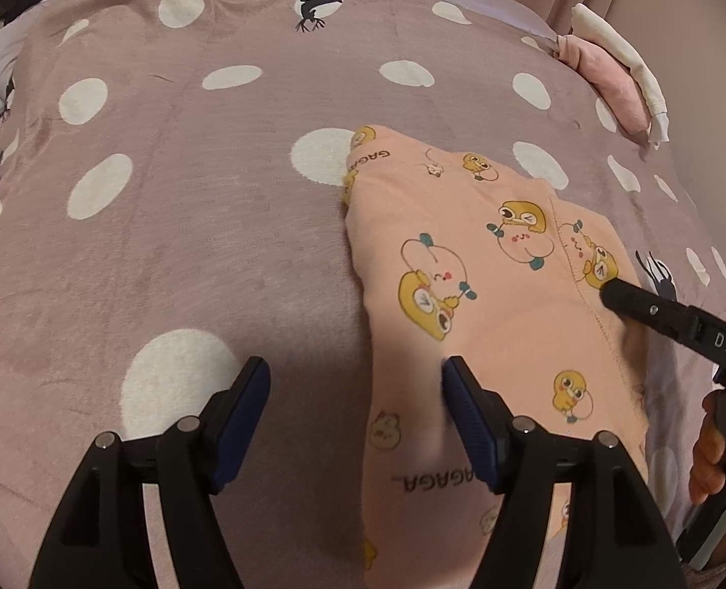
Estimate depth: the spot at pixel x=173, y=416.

It's roughly 0.113 meters from the lens.

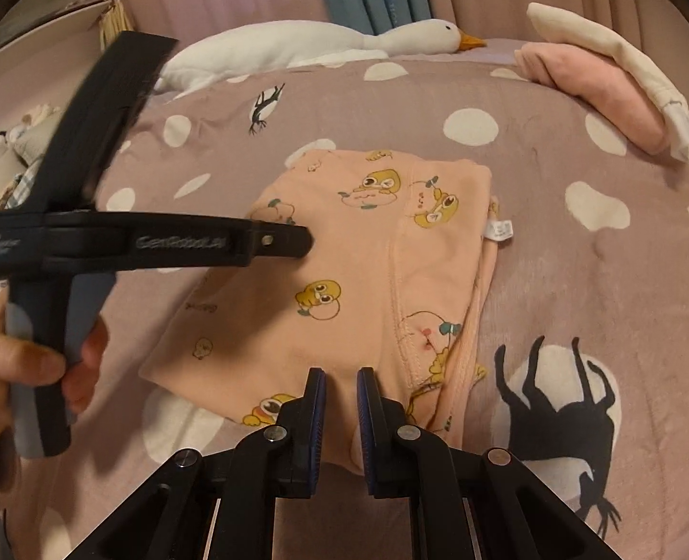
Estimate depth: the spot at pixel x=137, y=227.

It's roughly 0.077 meters from the lens.

